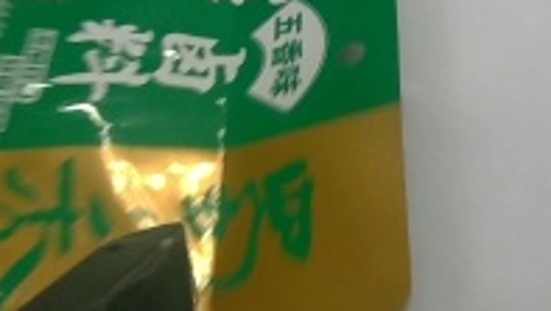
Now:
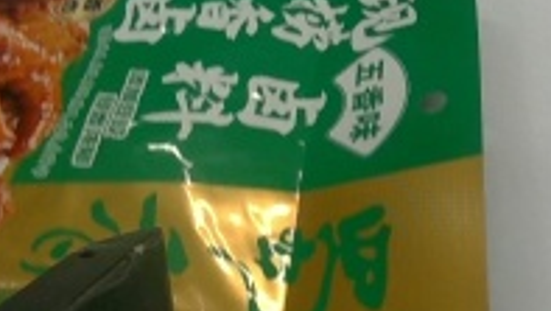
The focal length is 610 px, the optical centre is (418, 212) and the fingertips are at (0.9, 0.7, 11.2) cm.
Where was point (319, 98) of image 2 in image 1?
[237, 54]
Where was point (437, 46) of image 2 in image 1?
out of view
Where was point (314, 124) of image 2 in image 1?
[234, 81]
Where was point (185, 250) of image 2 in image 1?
[107, 214]
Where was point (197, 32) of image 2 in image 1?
out of view
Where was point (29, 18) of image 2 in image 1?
out of view
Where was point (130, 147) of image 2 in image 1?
[41, 111]
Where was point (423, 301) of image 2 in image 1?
[347, 247]
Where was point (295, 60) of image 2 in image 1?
[210, 15]
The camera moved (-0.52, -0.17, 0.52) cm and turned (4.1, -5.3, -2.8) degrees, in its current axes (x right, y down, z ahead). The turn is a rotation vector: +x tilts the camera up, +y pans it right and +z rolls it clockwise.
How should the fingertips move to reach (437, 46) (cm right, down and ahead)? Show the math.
Same point in image 1: out of view, so can't triangulate
Depth ≈ 18.2 cm
Right of the camera = (x - centre x) × depth / focal length = (437 - 418) × 18.2 / 610 = 0.6 cm
Down from the camera = (y - centre y) × depth / focal length = (46 - 212) × 18.2 / 610 = -5.0 cm
Offset = (right, down, depth) - fingertips = (0.6, -5.0, 18.2) - (0.9, 0.7, 11.2) = (-0.3, -5.7, 7.0) cm
Between the fingers? no
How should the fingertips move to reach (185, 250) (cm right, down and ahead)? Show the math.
Same point in image 1: (107, 214)
Lens distortion: small, but there's too little parallax to triangulate reliably
Depth ≈ 16.0 cm
Right of the camera = (x - centre x) × depth / focal length = (185 - 418) × 16.0 / 610 = -6.1 cm
Down from the camera = (y - centre y) × depth / focal length = (250 - 212) × 16.0 / 610 = 1.0 cm
Offset = (right, down, depth) - fingertips = (-6.1, 1.0, 16.0) - (0.9, 0.7, 11.2) = (-7.0, 0.3, 4.8) cm
Between the fingers? no
